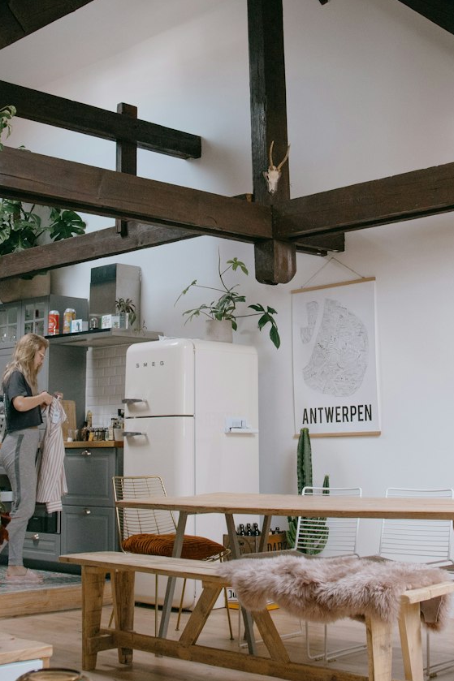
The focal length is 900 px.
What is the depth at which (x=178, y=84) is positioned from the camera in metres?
8.12

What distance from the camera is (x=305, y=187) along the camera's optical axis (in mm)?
6996

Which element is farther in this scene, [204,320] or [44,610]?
[204,320]

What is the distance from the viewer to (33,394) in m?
6.05

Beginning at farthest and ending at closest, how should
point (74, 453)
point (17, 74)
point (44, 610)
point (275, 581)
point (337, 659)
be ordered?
point (17, 74), point (74, 453), point (44, 610), point (337, 659), point (275, 581)

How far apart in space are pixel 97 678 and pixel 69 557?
598mm

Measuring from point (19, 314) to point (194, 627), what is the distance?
5265 mm

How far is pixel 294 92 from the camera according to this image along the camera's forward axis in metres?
7.13

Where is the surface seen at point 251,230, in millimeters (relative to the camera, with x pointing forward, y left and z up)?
(5875, -160, 713)

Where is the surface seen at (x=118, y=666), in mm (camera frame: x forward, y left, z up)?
(4454, 545, -1637)

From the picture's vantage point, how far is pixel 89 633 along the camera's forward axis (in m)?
4.36

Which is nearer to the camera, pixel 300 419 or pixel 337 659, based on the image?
pixel 337 659

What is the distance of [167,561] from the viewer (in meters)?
4.29

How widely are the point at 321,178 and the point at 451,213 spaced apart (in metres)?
1.18

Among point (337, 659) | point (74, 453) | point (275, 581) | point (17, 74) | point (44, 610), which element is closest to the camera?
point (275, 581)

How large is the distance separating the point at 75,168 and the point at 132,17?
12.1 feet

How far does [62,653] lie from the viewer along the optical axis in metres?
4.61

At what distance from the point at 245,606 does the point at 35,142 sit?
6802 mm

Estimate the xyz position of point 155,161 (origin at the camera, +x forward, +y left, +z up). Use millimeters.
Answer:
(8191, 644, 1611)

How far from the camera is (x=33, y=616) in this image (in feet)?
19.2

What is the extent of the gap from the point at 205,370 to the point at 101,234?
1.48 m

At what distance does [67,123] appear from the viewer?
6717mm

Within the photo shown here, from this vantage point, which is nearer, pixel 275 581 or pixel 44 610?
pixel 275 581
